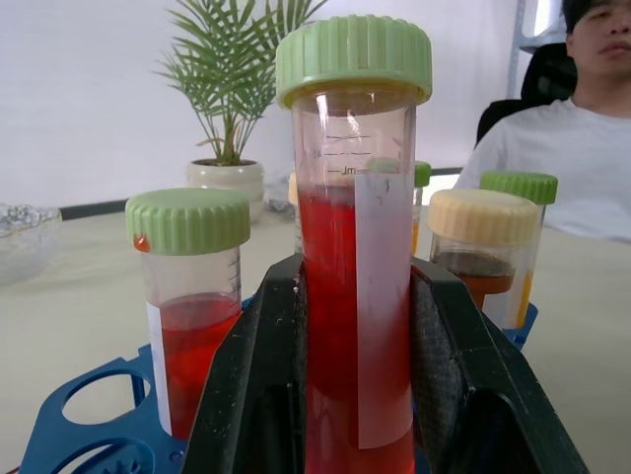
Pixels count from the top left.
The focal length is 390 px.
Depth estimate for the point at x=184, y=255, please. I need it in mm. 109 mm
Which one is more distant from the lens: the green cap @ x=355, y=59 or the cream cap @ x=483, y=217? the cream cap
between the point at x=478, y=333 and the point at x=268, y=206 which is further from camera the point at x=268, y=206
depth check: the point at x=270, y=331 beyond the point at x=186, y=256? Yes or no? no
